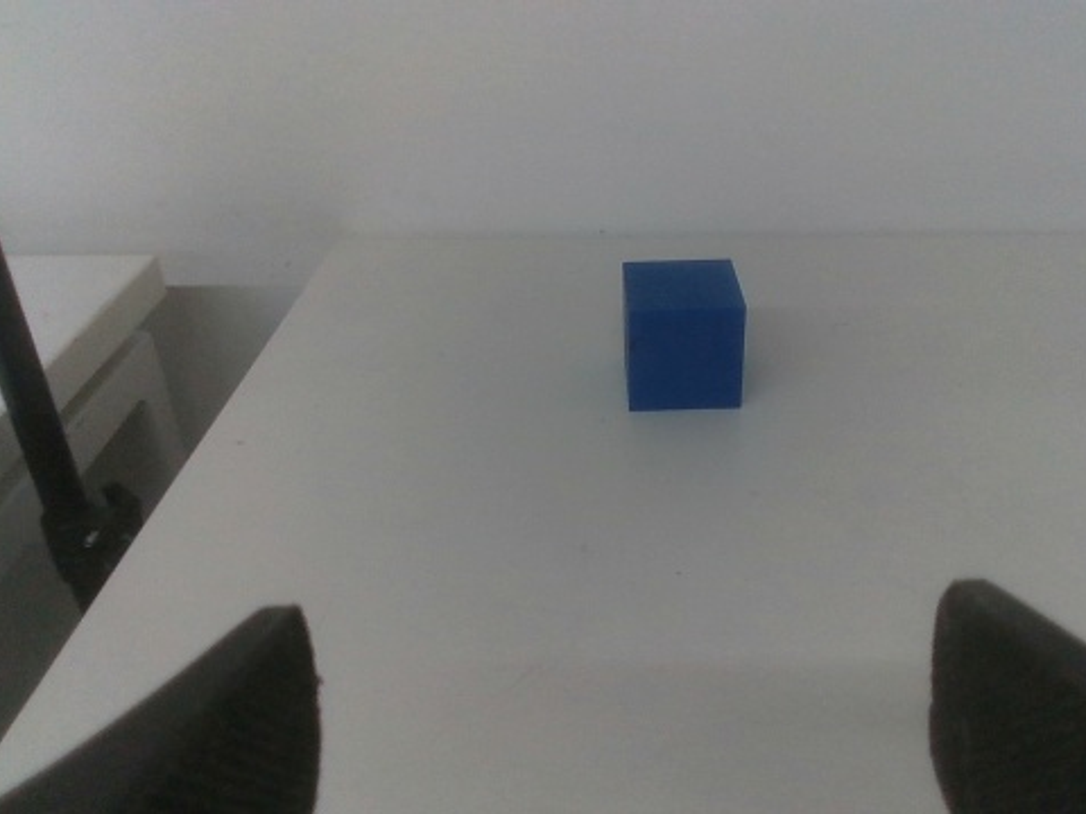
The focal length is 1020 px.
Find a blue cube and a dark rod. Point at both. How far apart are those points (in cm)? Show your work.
Blue cube: pixel (684, 333), depth ≈ 43.1 cm
Dark rod: pixel (1, 340), depth ≈ 43.6 cm
Offset across the image ≈ 28.9 cm
Depth offset = 43.6 - 43.1 = 0.5 cm
Straight-line distance = sqrt(offset across the image^2 + depth offset^2) = sqrt(28.9^2 + 0.5^2) = 28.9 cm
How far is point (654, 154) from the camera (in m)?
0.61
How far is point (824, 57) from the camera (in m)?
0.57
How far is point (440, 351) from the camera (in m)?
0.52
